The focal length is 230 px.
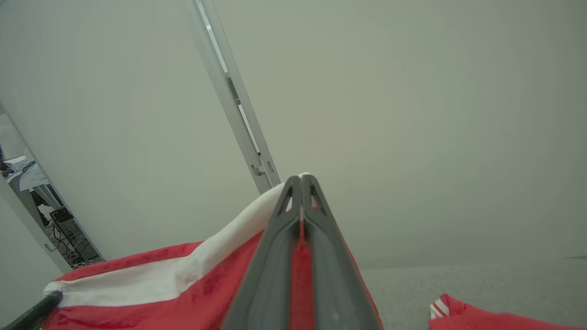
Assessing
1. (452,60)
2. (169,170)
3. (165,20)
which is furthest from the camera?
(169,170)

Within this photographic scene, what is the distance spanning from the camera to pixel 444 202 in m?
0.561

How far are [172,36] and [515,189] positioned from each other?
3.017 ft

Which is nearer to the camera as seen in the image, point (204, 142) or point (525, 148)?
point (525, 148)

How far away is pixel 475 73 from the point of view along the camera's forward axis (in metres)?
0.444

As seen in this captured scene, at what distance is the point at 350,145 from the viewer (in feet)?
1.868

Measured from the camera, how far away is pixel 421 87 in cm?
48.0

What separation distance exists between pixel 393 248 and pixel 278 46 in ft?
2.037

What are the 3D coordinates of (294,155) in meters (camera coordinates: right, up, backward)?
(0.003, 0.027, -0.621)

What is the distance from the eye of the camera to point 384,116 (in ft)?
1.713

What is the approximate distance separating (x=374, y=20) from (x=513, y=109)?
0.336 m

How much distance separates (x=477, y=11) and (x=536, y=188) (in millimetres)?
406

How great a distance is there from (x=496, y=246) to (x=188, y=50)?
0.949m

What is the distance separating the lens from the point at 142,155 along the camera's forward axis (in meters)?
0.777

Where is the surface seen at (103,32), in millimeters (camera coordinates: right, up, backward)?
(-556, 390, -637)

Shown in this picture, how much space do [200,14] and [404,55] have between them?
49.3cm

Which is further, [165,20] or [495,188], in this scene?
[165,20]

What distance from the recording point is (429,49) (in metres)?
0.449

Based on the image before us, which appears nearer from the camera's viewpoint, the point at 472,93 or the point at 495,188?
the point at 472,93

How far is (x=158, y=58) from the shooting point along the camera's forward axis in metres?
0.622

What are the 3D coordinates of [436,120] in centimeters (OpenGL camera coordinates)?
(31.4, 9.9, -49.5)

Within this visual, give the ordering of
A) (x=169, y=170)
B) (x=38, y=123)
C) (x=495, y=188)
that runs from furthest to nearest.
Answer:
(x=38, y=123), (x=169, y=170), (x=495, y=188)

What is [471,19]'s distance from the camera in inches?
16.26
